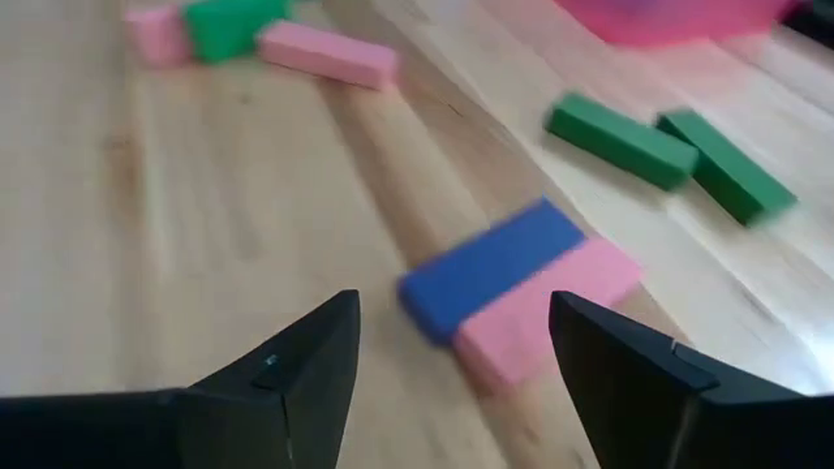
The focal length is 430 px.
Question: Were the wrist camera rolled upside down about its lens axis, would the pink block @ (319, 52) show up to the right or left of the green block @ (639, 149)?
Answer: right

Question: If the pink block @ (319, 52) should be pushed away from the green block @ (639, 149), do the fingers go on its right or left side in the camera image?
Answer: right

